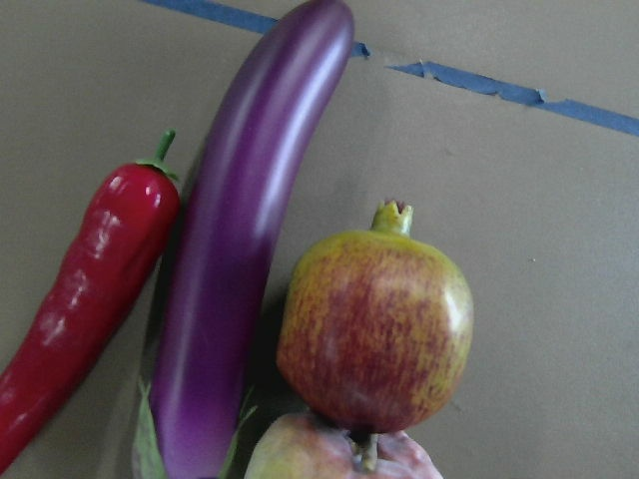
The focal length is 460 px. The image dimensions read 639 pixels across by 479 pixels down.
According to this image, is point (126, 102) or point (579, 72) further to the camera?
point (579, 72)

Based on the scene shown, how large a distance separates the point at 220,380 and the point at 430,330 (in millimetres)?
85

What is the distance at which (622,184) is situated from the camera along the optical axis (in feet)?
0.82

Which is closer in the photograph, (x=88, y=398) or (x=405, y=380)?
(x=405, y=380)

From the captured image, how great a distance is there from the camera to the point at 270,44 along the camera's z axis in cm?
20.6

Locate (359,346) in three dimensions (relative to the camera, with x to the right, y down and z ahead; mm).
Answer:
(13, 35, 149)

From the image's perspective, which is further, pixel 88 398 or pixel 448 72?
pixel 448 72

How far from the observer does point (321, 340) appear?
0.502 feet

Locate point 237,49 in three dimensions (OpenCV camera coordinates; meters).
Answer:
(-0.043, -0.097, 0.237)

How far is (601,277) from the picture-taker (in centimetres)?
24.0

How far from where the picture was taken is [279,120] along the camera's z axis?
19.5 centimetres

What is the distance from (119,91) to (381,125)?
0.13 metres

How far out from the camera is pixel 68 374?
0.19 meters

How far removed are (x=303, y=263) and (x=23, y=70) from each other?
0.567ft

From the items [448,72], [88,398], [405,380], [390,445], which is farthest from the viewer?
[448,72]

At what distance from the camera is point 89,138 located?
0.729 feet

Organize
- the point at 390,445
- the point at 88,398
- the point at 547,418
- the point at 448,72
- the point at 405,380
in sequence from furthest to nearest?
the point at 448,72
the point at 547,418
the point at 88,398
the point at 390,445
the point at 405,380

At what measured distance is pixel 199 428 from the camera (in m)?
0.18

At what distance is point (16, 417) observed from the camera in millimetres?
181

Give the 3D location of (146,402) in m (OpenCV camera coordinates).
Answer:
(-0.068, 0.064, 0.180)

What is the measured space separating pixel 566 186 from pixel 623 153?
0.132 feet

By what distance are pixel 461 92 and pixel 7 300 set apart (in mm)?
244

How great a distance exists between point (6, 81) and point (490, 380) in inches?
10.87
